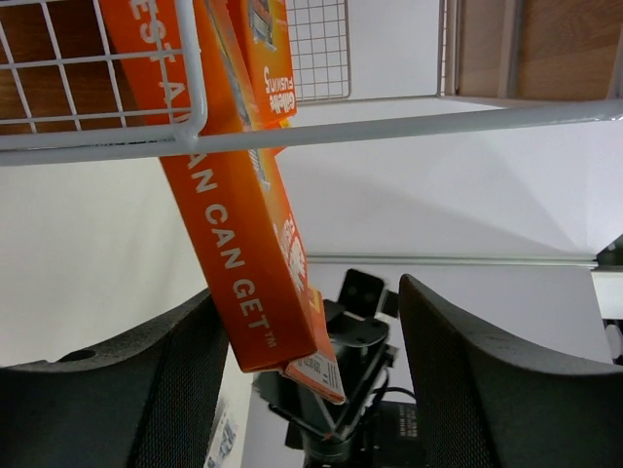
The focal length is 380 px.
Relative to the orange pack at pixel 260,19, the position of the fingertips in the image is lower.
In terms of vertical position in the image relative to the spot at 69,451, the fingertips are further up.
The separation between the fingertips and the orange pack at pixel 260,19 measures 0.184m.
